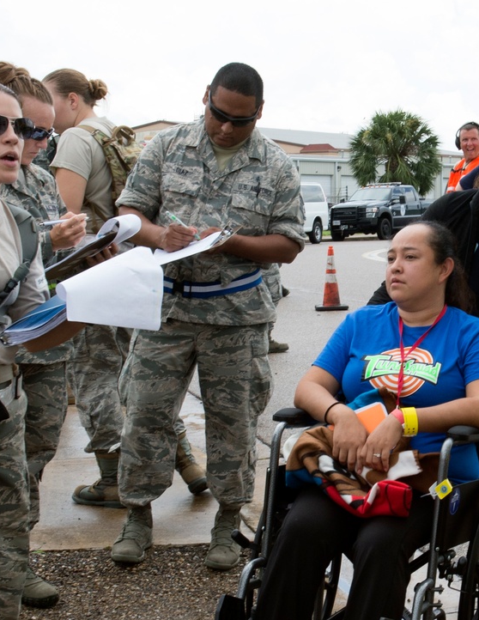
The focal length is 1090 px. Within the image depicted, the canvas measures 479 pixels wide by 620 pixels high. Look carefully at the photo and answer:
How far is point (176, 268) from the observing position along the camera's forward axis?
4763 mm

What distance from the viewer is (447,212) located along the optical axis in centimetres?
404

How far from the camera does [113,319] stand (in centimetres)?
312

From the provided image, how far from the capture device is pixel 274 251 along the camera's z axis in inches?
187

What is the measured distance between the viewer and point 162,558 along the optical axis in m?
5.04

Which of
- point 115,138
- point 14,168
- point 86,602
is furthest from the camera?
point 115,138

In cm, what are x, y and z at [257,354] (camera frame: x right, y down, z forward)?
(8, 20, 491)

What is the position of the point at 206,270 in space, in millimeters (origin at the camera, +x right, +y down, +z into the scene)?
(-145, -174, 4773)

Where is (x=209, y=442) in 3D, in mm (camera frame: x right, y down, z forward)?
(-141, 613, 5000)

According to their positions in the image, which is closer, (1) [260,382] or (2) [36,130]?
(2) [36,130]

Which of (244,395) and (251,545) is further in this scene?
(244,395)

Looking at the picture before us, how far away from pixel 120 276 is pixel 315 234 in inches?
1281

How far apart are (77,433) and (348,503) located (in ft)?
14.9

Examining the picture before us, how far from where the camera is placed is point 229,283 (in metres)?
4.79

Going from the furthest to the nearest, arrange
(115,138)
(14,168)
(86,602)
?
(115,138), (86,602), (14,168)

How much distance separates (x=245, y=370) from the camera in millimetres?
4859

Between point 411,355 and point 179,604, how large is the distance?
160 cm

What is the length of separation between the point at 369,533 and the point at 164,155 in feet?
7.26

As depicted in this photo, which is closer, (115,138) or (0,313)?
(0,313)

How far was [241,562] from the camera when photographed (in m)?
4.95

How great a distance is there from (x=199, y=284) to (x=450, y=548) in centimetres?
181

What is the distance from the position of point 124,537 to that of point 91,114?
7.51 ft

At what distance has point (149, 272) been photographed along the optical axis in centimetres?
330
